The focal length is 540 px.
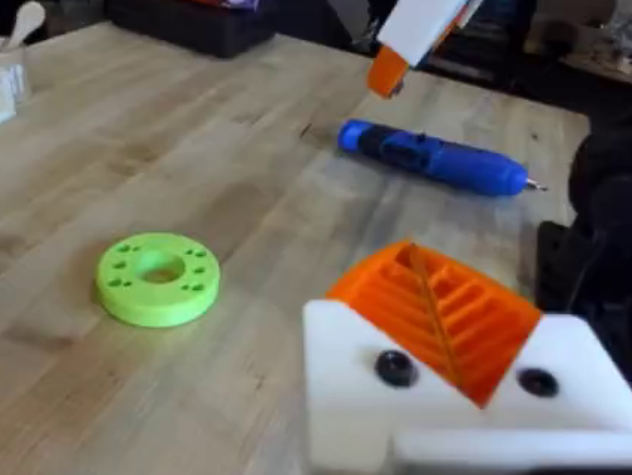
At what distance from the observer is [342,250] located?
0.489 meters

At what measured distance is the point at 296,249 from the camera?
0.478 meters

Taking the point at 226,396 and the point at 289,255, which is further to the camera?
the point at 289,255

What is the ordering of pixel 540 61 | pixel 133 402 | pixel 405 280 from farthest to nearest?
1. pixel 540 61
2. pixel 133 402
3. pixel 405 280

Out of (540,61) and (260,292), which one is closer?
(260,292)

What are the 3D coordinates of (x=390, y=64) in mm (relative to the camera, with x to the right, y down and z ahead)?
(56, -133, 423)

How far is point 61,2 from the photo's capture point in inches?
84.40

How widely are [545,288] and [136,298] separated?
336mm

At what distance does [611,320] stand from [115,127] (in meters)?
0.515

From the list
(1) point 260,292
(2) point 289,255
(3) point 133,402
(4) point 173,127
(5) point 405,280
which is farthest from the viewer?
(4) point 173,127

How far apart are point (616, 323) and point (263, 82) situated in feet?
1.792

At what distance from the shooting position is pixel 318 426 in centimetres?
10.4

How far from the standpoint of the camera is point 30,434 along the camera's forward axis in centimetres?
29.2

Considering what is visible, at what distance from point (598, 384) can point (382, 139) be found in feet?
1.694

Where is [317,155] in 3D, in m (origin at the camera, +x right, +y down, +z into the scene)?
(0.001, -0.095, 0.631)

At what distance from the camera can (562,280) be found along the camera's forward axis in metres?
0.458

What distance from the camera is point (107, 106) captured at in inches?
24.92

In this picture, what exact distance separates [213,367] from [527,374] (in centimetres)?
26.9

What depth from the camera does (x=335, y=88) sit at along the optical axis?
2.667 feet

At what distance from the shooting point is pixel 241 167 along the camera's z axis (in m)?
0.577

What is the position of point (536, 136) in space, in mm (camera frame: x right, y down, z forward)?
(312, -144, 800)

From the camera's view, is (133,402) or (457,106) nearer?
(133,402)

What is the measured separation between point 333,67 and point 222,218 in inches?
18.96
